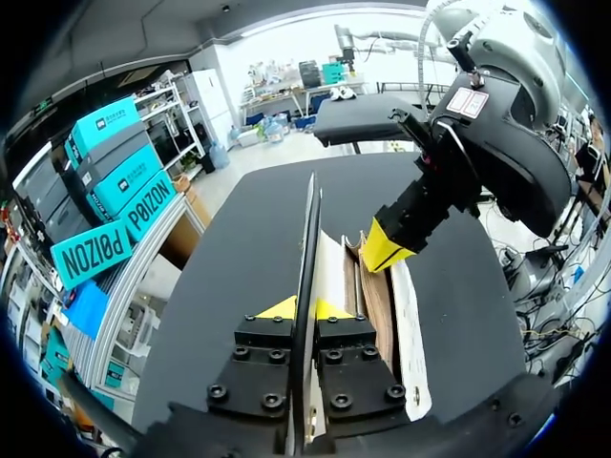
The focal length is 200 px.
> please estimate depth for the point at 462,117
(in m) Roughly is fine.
Somewhere near 0.08 m.
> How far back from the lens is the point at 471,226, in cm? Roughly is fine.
Looks like 33 cm.
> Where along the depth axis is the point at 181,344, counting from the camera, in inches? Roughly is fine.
I'd say 11 in.
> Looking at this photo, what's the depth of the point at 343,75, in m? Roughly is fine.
Somewhere near 3.36 m.
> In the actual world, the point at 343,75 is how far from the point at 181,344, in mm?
Roughly 4741 mm in a straight line.
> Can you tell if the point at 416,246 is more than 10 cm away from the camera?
Yes.
